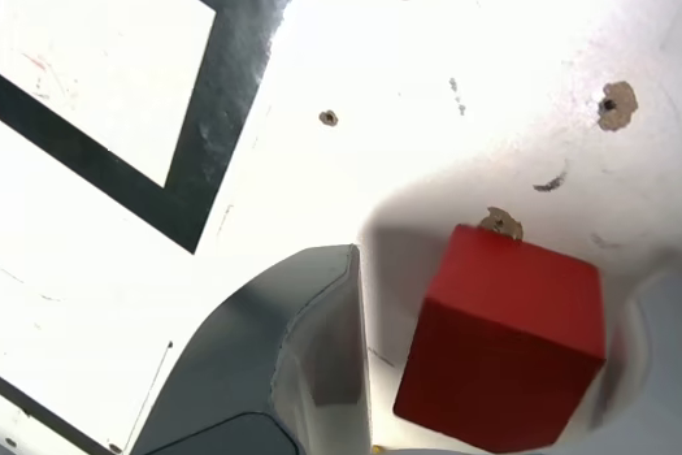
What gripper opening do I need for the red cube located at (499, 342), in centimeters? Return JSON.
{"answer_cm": 3.8}
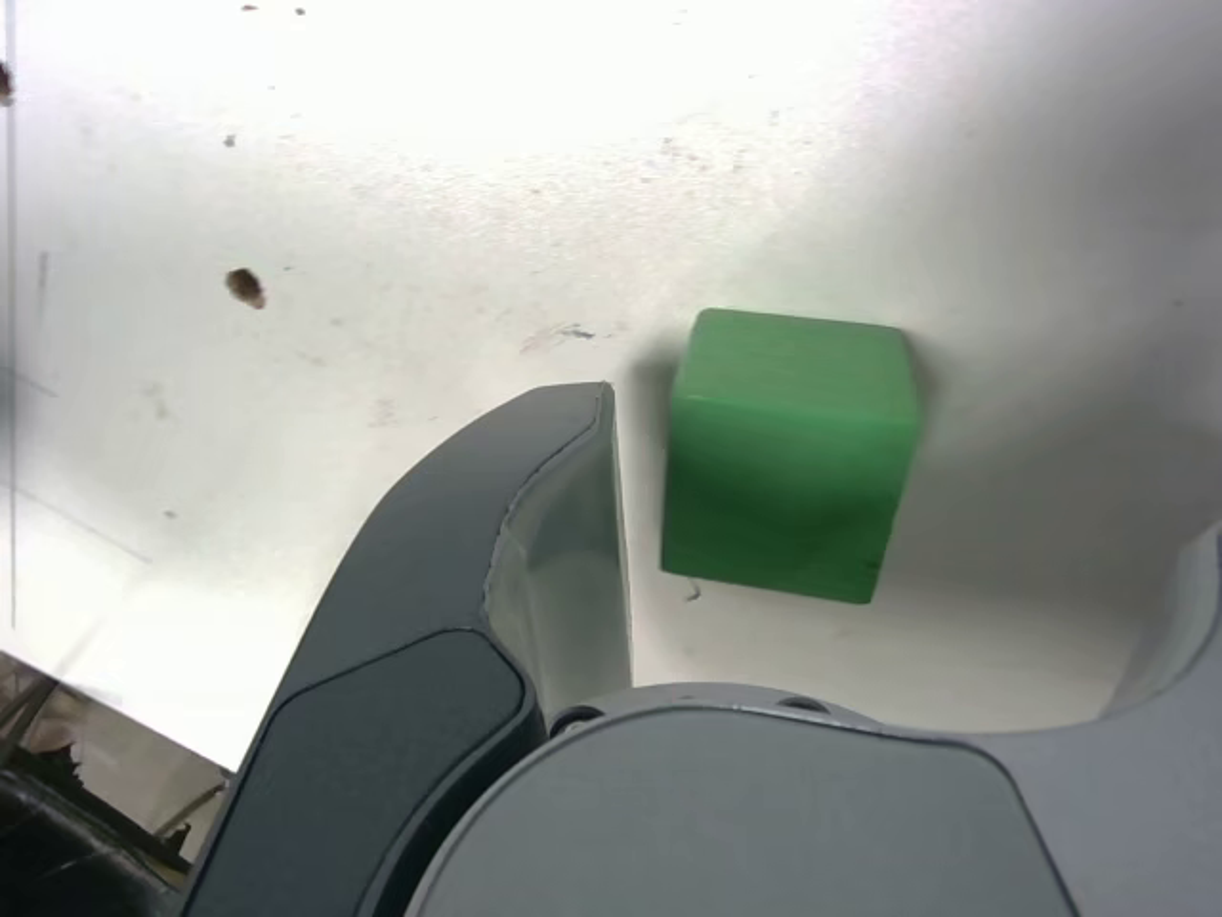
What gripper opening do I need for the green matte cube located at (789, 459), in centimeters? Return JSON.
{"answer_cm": 3.9}
